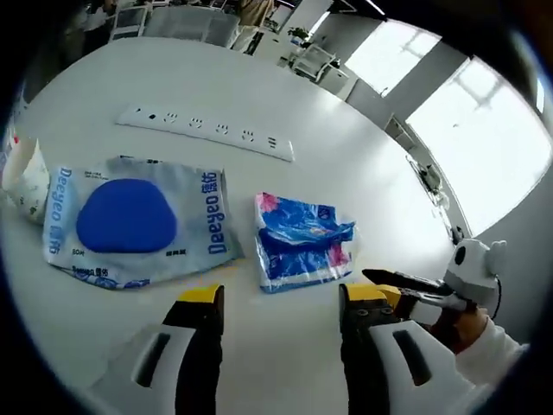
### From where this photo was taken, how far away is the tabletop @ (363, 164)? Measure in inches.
approx. 17.5 inches

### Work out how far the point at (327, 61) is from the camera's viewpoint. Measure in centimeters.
approx. 219.9 centimeters

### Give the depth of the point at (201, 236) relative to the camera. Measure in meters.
approx. 0.153 meters

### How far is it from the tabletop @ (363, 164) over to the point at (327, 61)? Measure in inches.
approx. 112.8 inches

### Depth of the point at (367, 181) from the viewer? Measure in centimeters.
approx. 40.5 centimeters

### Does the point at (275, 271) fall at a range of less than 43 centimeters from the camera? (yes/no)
yes

